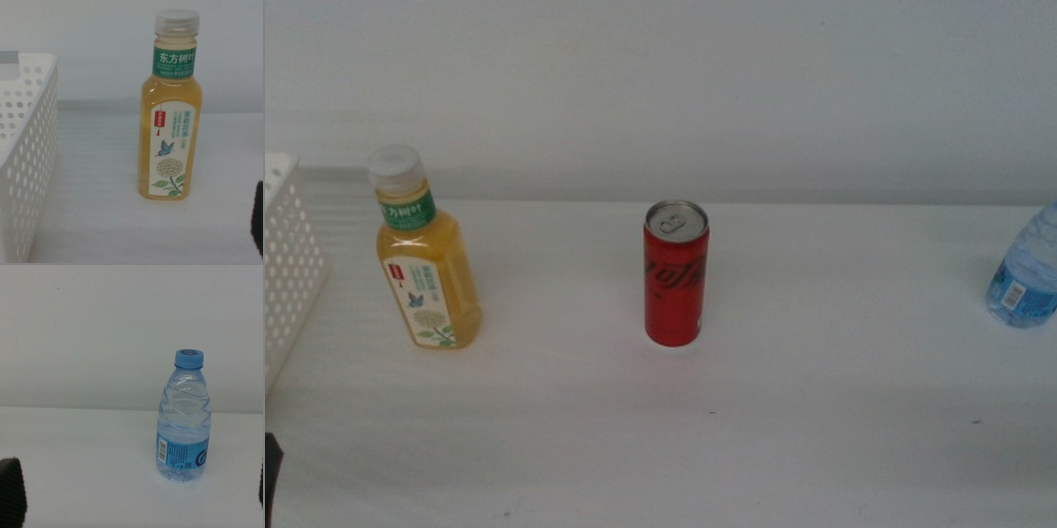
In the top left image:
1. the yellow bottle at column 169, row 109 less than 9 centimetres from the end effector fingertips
no
